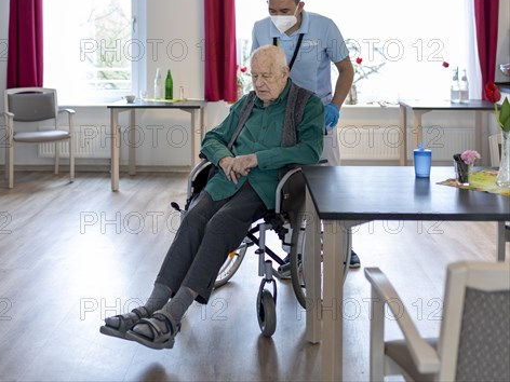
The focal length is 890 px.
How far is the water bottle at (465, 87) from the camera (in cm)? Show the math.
Edges: (464, 69), (464, 101)
Actual size ≈ 24.4 cm
Apparent size = 101 − 69 = 32 px
Distance from the camera = focal length × actual size / apparent size = 890 × 24.4 / 32 = 678.6 cm
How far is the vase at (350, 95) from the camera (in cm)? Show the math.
Edges: (353, 84), (350, 104)
Actual size ≈ 16.8 cm
Apparent size = √((353 − 350)² + (104 − 84)²) = 20 px
Distance from the camera = focal length × actual size / apparent size = 890 × 16.8 / 20 = 747.6 cm
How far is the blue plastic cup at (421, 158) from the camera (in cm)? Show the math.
Edges: (422, 143), (422, 179)
Actual size ≈ 12.7 cm
Apparent size = 179 − 143 = 36 px
Distance from the camera = focal length × actual size / apparent size = 890 × 12.7 / 36 = 314.0 cm
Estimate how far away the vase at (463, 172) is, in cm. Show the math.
Edges: (463, 161), (463, 186)
Actual size ≈ 8.4 cm
Apparent size = 186 − 161 = 25 px
Distance from the camera = focal length × actual size / apparent size = 890 × 8.4 / 25 = 299.0 cm
